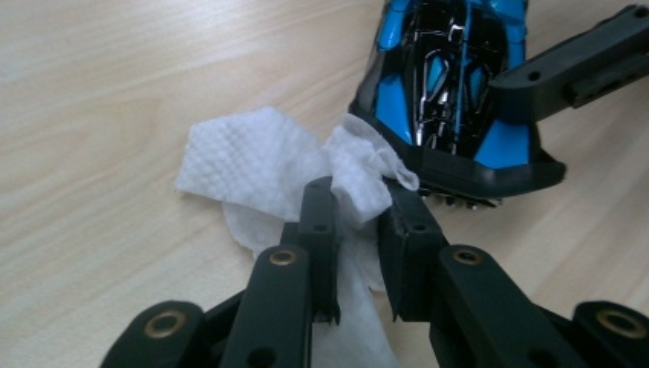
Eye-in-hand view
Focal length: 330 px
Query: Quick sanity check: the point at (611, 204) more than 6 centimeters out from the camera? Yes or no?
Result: Yes.
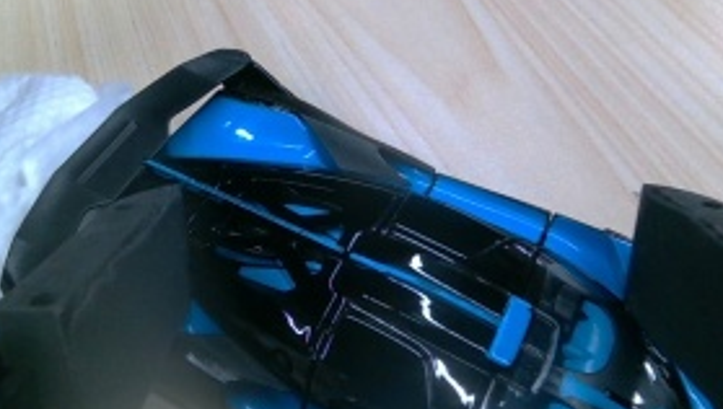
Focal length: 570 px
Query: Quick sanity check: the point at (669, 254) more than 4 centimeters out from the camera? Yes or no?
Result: Yes.
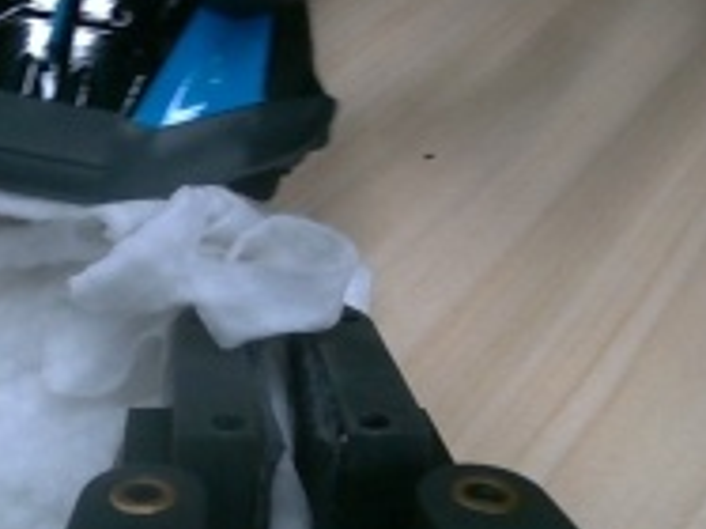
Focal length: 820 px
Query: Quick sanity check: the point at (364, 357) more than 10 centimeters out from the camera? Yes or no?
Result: No.
